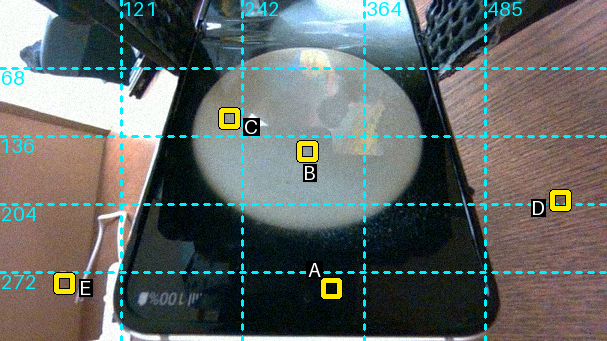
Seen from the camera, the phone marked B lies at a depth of 74 mm.
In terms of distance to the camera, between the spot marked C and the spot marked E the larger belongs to the spot marked E.
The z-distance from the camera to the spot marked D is 109 mm.
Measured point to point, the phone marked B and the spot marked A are 31 mm apart.
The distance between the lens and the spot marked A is 61 mm.
